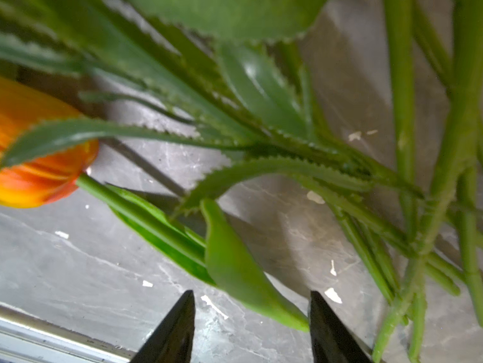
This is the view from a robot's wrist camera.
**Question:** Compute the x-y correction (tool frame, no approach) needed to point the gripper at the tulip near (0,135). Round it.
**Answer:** left: 0.06m, up: 0.07m

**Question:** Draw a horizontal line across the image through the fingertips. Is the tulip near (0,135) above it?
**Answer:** yes

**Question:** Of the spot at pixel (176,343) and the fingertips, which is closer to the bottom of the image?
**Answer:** the spot at pixel (176,343)

